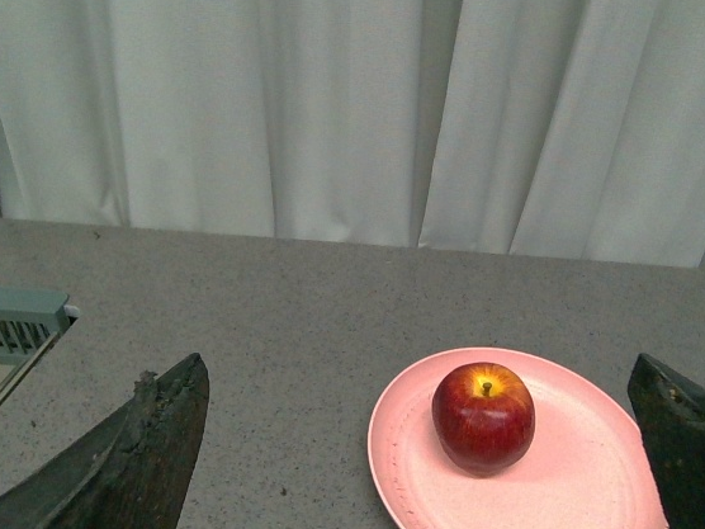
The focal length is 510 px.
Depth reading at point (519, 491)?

Approx. 38.2 cm.

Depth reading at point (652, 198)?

Approx. 64.8 cm.

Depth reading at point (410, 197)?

Approx. 68.8 cm.

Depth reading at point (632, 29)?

Approx. 54.1 cm.

